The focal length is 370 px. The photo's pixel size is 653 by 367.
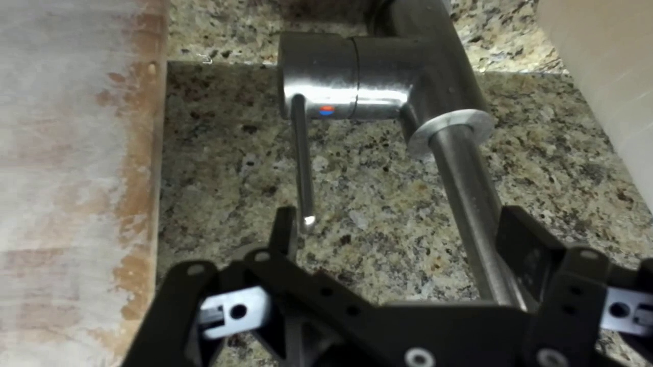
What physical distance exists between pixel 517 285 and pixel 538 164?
0.148 m

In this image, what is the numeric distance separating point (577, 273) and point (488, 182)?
87 mm

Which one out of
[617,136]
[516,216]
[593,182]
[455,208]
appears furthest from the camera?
[593,182]

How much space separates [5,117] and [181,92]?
0.404 ft

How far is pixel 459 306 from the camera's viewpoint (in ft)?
0.322

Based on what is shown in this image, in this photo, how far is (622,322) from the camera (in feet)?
0.375

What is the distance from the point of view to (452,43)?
0.218 metres

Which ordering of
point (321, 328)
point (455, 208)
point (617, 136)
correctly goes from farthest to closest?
1. point (617, 136)
2. point (455, 208)
3. point (321, 328)

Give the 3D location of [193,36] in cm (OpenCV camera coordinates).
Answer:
(-9.1, -9.9, 25.0)

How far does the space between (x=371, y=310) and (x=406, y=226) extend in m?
0.154

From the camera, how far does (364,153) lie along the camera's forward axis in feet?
0.839

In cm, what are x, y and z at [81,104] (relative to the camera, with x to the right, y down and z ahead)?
(-9.6, -3.1, 14.6)

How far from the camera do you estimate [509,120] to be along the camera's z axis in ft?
0.968

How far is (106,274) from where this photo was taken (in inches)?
5.09

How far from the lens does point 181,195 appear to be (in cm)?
22.2

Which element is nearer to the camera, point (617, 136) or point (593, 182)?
point (617, 136)

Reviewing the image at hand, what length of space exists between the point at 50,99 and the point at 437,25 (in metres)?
0.200

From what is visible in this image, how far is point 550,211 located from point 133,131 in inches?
10.17

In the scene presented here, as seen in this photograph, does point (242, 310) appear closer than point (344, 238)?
Yes

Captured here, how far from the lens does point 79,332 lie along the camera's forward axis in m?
0.122

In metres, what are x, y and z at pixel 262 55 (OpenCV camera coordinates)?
(-0.048, -0.093, 0.270)

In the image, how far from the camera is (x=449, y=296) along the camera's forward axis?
217 mm

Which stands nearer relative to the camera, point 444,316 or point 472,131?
point 444,316
